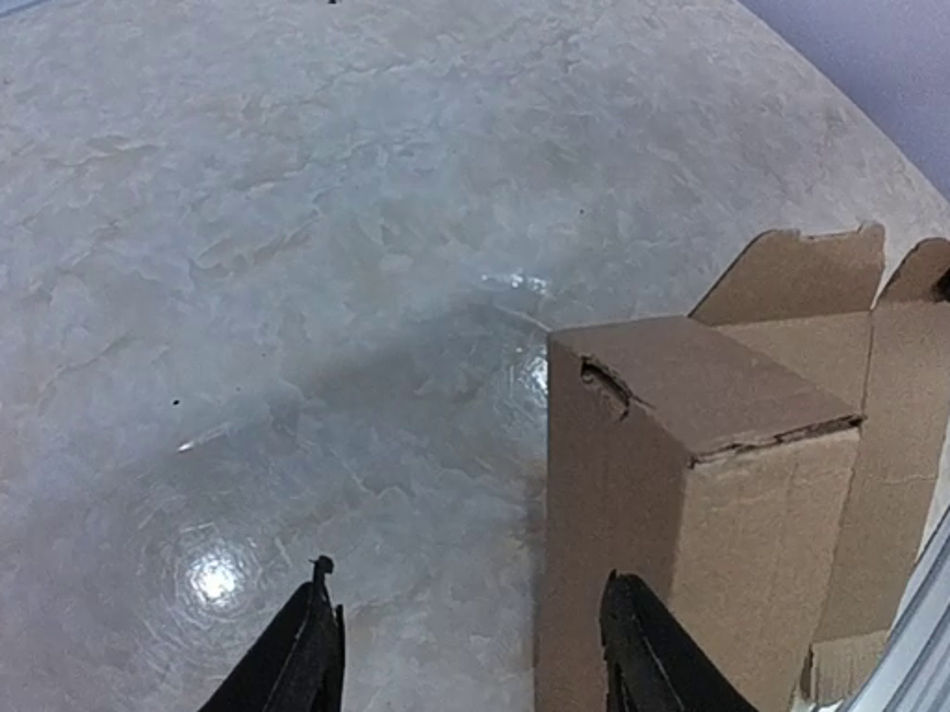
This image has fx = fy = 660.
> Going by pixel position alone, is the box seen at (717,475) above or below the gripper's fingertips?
above
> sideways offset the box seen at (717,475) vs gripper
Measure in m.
0.054 m to the right
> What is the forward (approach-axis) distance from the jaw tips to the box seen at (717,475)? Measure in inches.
1.4 in
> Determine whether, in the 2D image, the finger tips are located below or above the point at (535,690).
above
